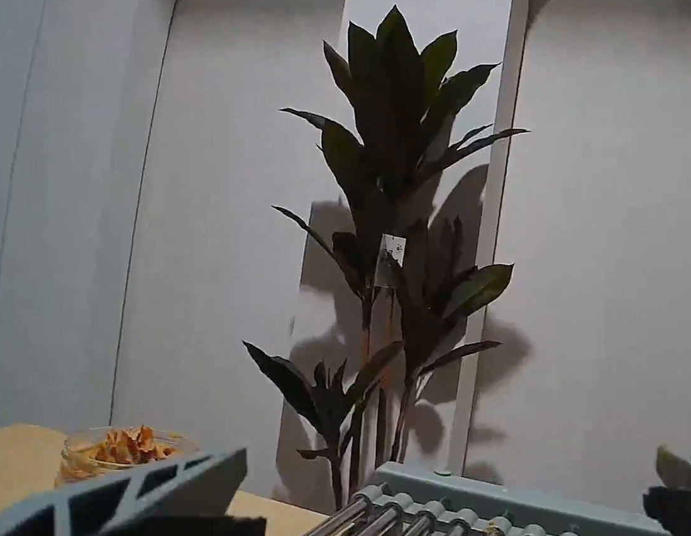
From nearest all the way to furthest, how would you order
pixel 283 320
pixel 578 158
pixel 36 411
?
1. pixel 578 158
2. pixel 283 320
3. pixel 36 411

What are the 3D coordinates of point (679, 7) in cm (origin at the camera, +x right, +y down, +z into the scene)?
(90.4, -73.6, 153.3)

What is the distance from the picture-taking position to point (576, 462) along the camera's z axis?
157.3 cm

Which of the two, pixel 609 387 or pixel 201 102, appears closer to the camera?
pixel 609 387

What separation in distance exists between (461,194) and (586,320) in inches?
19.34

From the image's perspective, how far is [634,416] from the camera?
1513mm

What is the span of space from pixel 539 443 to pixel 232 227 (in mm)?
1186

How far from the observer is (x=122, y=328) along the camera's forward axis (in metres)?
2.261

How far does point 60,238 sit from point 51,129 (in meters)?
0.384

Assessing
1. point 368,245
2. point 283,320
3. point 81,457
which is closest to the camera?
point 81,457

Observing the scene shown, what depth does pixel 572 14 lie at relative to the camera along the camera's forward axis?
5.459ft

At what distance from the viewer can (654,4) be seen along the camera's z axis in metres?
1.564

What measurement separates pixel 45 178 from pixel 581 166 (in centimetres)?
177.6

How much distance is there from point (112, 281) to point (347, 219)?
0.958 meters

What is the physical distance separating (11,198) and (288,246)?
106.5cm

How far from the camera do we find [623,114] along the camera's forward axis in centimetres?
158.4

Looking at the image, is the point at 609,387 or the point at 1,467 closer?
the point at 1,467

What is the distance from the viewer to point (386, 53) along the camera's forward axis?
1324mm

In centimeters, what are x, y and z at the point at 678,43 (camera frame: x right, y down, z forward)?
(89.5, -62.8, 152.8)

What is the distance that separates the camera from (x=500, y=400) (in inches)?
66.15

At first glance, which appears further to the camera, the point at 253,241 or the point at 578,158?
the point at 253,241

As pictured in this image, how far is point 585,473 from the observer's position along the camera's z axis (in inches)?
61.46

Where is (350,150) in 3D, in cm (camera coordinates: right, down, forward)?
(0.3, -27.3, 142.7)
